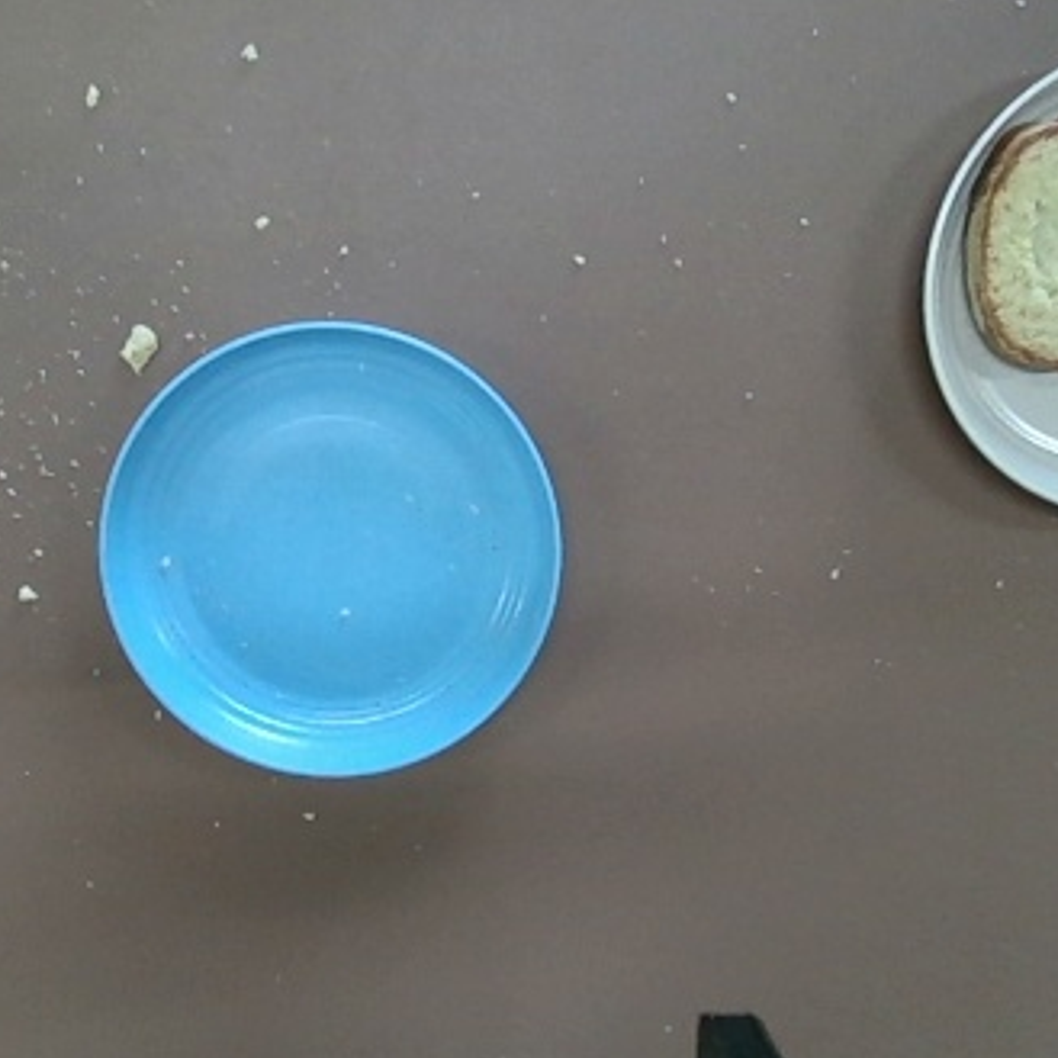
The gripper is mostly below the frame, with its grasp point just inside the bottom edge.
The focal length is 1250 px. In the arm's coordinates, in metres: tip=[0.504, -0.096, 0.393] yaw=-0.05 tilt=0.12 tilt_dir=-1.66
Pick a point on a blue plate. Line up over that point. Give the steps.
Blue plate: pixel (332, 545)
Going straight down, the gripper lands at: (392, 523)
Offset right in the image ≈ -0.027 m
Offset up in the image ≈ -0.009 m
Image right, in the arm's axes = (cos(yaw), sin(yaw)) = (cos(-0.05), sin(-0.05)) = (0.999, -0.050)
Image up, in the arm's axes = (-sin(yaw), cos(yaw)) = (0.050, 0.999)
Move = offset right * image right + offset up * image up = -0.027 * (0.999, -0.050) + (-0.009) * (0.050, 0.999) = (-0.027, -0.008) m
New position = tip + move = (0.504, -0.096) + (-0.027, -0.008) = (0.477, -0.104) m
Distance to move = sqrt((-0.027)^2 + (-0.008)^2) = 0.028 m
Lined up before the move (within 0.02 m)? 0.028 >= 0.02, so no
